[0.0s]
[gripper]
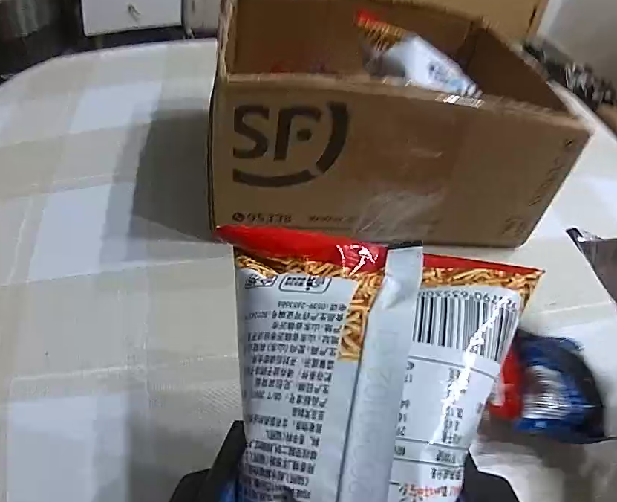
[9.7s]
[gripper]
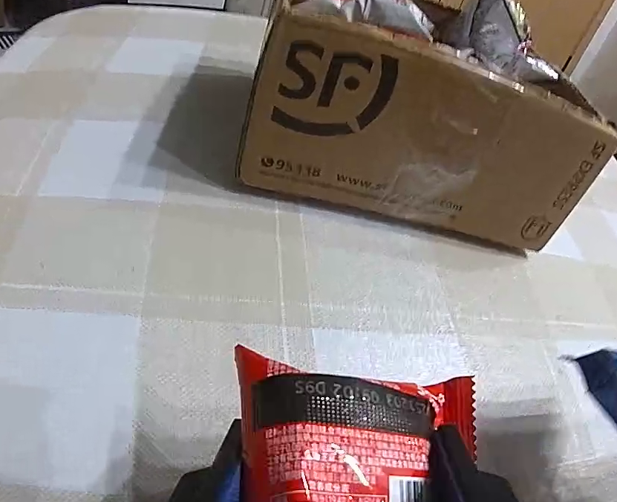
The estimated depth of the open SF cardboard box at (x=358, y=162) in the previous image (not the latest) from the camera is ten inches.
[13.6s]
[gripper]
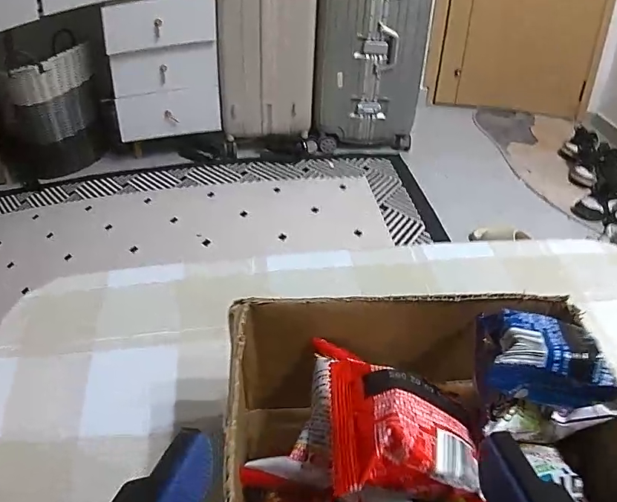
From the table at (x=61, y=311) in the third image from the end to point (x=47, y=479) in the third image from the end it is four inches.
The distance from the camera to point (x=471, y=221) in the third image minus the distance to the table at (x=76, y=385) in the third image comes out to forty-nine inches.
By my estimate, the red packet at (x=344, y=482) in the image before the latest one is three inches from the camera.
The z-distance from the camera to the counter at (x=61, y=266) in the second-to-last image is eight inches.
